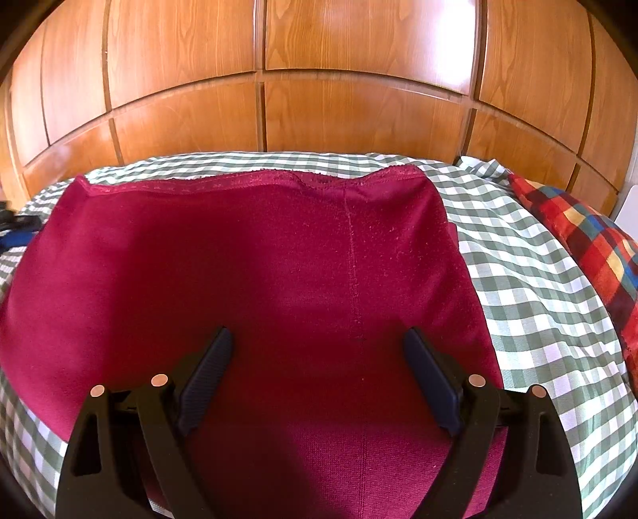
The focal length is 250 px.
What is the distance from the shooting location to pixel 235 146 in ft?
1.354

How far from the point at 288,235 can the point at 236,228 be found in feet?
0.119

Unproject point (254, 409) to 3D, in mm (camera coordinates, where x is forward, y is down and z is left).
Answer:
(85, 57, 26)

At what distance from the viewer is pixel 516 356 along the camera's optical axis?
123 mm

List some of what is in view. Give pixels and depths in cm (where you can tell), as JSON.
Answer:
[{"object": "green-checked bed", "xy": [530, 304]}, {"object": "crimson knit garment", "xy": [255, 280], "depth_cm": 13.0}]

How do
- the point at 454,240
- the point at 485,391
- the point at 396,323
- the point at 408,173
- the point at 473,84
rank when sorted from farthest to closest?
the point at 473,84
the point at 408,173
the point at 454,240
the point at 396,323
the point at 485,391

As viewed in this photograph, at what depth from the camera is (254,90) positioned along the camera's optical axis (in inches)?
13.34

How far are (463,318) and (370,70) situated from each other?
0.396 m

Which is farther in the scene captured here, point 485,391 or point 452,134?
point 452,134

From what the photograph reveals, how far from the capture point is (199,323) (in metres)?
0.112

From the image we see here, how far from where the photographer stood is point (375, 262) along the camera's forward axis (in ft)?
0.458

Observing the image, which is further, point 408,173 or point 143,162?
point 143,162

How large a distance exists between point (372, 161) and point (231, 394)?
12.98 inches

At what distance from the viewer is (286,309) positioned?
0.119m

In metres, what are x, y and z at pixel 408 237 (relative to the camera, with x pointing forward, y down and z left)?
(0.151, -0.019, -0.058)

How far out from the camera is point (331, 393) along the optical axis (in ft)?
0.301

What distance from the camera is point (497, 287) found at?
16.7 cm

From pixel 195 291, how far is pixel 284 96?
37.6 cm
